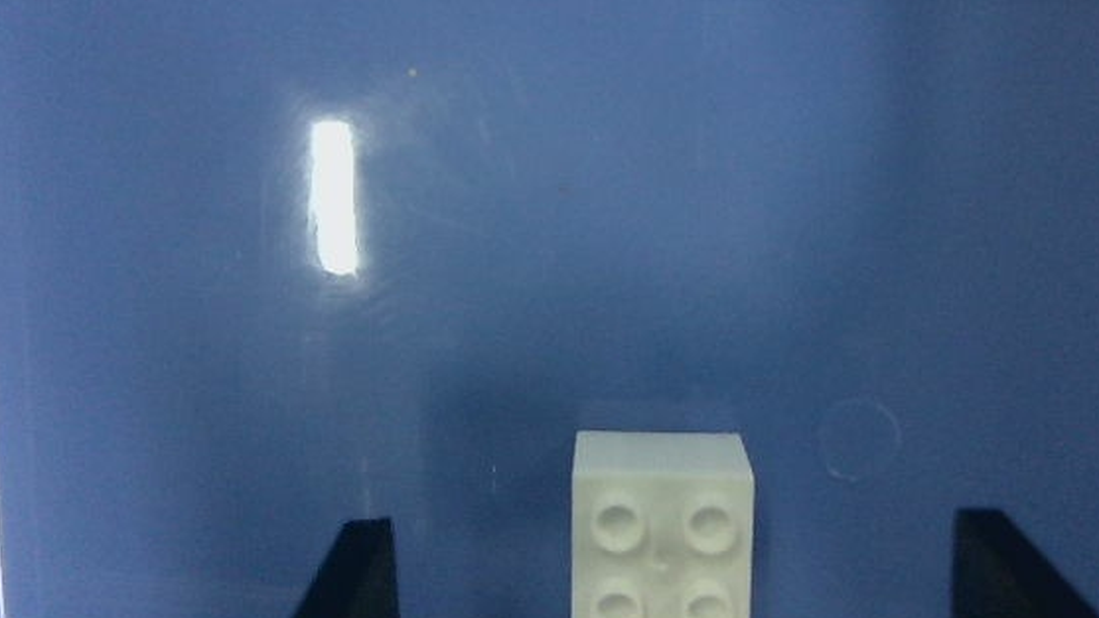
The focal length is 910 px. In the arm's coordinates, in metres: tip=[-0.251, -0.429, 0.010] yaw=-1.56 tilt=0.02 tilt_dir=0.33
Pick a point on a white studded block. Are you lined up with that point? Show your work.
White studded block: at (661, 500)
Spot straight below the gripper: (665, 531)
Gap right in the picture: about 0.000 m
Gap up in the picture: about 0.006 m
Picture right, in the arm's axes = (cos(yaw), sin(yaw)) = (cos(-1.56), sin(-1.56)) = (0.011, -1.000)
Picture up, in the arm's axes = (-sin(yaw), cos(yaw)) = (1.000, 0.011)
Move = gap right * picture right + gap up * picture up = 0.000 * (0.011, -1.000) + 0.006 * (1.000, 0.011) = (0.006, 0.000) m
Goal = tip + move = (-0.251, -0.429) + (0.006, 0.000) = (-0.245, -0.429) m
Distance to move = sqrt(0.006^2 + 0.000^2) = 0.006 m
Lined up (within 0.02 m)? 0.006 < 0.02, so yes
